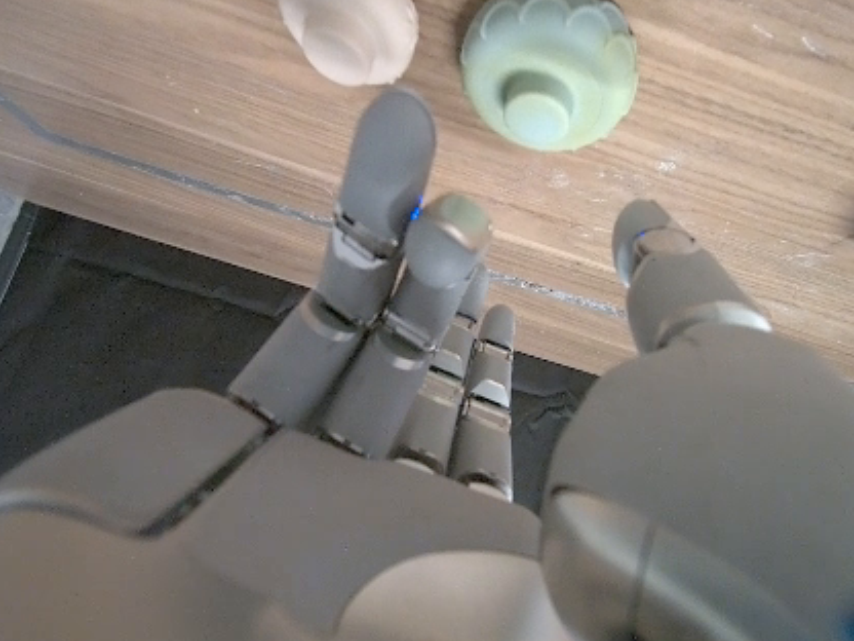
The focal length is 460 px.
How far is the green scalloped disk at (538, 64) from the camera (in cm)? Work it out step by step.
Real size: about 6.0 cm
Endpoints: (460, 64), (637, 64)
Apparent size = 637 - 460 = 177 px
Distance = focal length * real size / apparent size = 460 * 6.0 / 177 = 15.6 cm
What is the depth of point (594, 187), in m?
0.24
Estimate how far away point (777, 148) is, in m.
0.18
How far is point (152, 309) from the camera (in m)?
0.60
